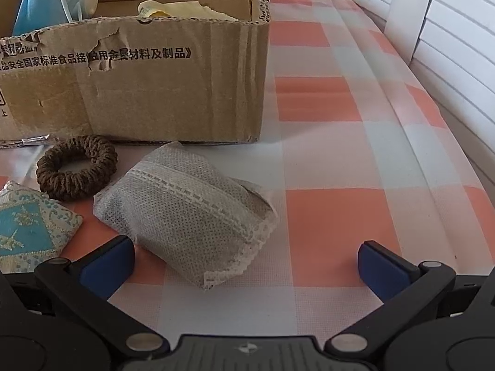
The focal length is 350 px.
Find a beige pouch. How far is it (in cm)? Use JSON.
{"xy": [208, 223], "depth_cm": 13.4}
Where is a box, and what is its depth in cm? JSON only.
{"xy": [118, 76], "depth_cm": 16.3}
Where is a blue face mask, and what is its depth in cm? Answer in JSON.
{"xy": [40, 9], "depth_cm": 21.6}
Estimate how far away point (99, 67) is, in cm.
15.9
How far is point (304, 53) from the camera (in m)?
0.290
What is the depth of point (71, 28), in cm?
14.2
